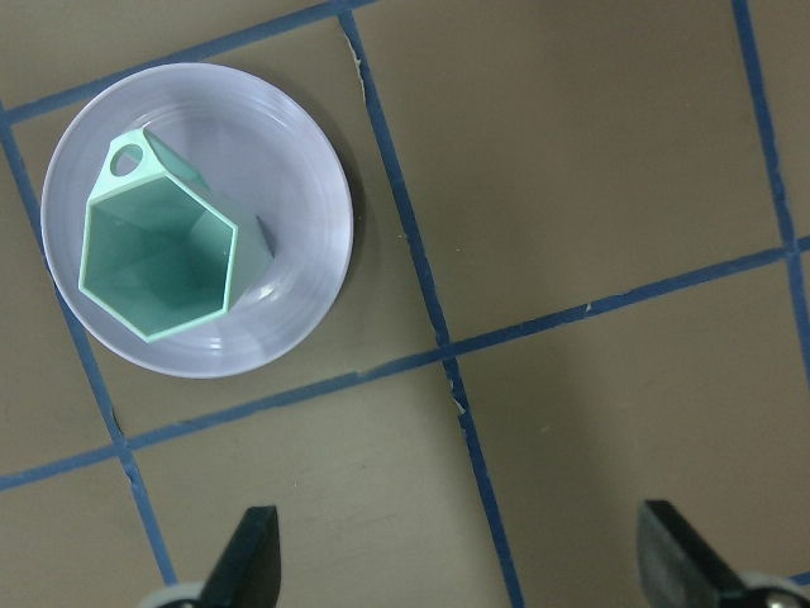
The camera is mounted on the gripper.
Tell me the width of the plate in the real world.
20.1cm.
Please tell me the depth of the cup as seen from the camera.
36.9cm.
Compute the depth of the plate in camera coordinates.
39.4cm.
